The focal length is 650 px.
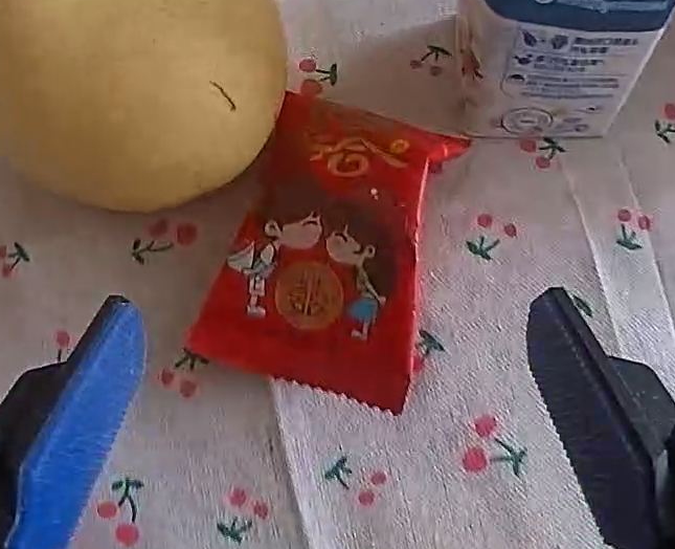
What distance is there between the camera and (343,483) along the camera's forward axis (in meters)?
0.15

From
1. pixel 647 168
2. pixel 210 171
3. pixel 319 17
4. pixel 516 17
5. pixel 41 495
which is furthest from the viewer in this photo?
pixel 319 17

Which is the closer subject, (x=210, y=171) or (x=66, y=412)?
(x=66, y=412)

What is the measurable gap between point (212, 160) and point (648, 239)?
0.12m

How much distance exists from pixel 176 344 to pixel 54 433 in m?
0.08

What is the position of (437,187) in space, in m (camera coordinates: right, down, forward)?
(0.027, -0.023, 0.169)

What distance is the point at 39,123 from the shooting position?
5.04 inches

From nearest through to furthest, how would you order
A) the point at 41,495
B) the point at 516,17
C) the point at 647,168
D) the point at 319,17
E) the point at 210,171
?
the point at 41,495
the point at 516,17
the point at 210,171
the point at 647,168
the point at 319,17

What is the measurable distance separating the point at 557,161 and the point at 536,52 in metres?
0.04

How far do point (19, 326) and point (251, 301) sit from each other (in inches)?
2.80

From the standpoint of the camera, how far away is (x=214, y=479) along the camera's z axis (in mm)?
151

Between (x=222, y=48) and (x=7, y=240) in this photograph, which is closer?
(x=222, y=48)

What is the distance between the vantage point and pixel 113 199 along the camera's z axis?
149 mm

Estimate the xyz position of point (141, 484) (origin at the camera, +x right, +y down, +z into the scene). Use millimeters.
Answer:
(-48, 54, 151)

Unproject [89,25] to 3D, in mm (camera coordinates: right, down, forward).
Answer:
(-50, -48, 115)

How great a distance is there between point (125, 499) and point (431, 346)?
0.282 ft

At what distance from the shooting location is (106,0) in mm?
114

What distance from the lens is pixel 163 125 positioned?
0.431ft

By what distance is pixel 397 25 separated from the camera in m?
0.19

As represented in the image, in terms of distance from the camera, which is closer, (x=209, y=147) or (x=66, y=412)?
(x=66, y=412)

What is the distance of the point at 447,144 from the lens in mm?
155

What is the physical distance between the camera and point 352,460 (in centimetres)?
15.0
